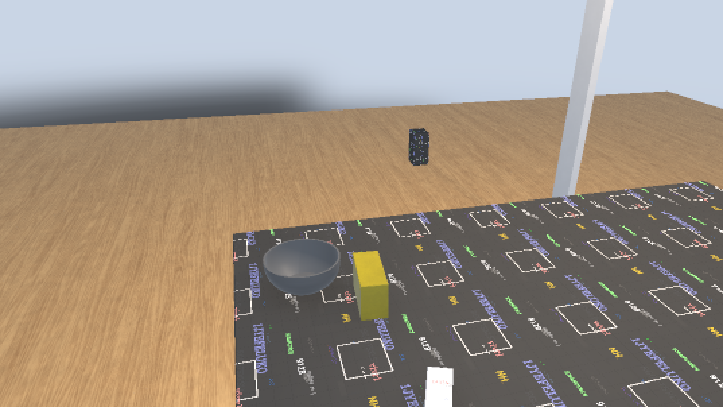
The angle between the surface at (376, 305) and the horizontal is 90 degrees.
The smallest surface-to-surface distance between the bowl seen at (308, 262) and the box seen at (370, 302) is 0.7 inches.
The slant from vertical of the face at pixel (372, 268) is 90 degrees.
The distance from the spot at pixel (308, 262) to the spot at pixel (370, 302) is 6.4 inches.
